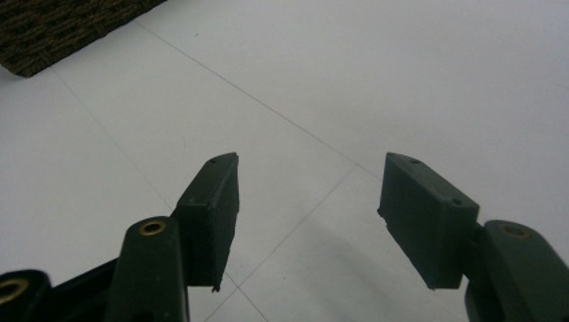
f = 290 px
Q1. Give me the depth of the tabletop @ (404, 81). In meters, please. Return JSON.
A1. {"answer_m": 0.201}

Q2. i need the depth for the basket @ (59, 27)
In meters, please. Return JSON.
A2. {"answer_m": 0.268}

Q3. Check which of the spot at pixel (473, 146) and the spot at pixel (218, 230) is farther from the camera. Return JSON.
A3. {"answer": "spot at pixel (473, 146)"}

